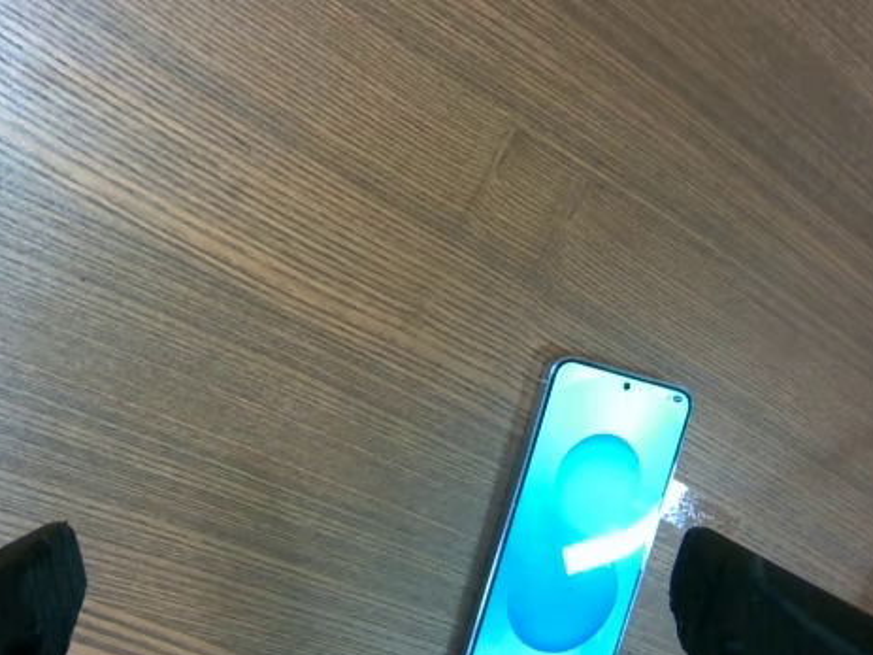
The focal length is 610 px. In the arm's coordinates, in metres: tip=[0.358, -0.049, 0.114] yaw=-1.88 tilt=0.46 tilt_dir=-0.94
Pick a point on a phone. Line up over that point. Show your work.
Phone: pixel (609, 423)
Spot straight below the gripper: (283, 402)
Gap right in the image ≈ 0.130 m
Gap up in the image ≈ -0.014 m
Image right, in the arm's axes = (cos(yaw), sin(yaw)) = (cos(-1.88), sin(-1.88)) = (-0.304, -0.953)
Image up, in the arm's axes = (-sin(yaw), cos(yaw)) = (0.953, -0.304)
Move = gap right × image right + gap up × image up = 0.130 × (-0.304, -0.953) + (-0.014) × (0.953, -0.304) = (-0.053, -0.120) m
Target = tip + move = (0.358, -0.049) + (-0.053, -0.120) = (0.305, -0.169) m
Length of the move = √((-0.053)² + (-0.120)²) = 0.131 m
Already lined up (within 0.02 m)? 0.131 ≥ 0.02, so no
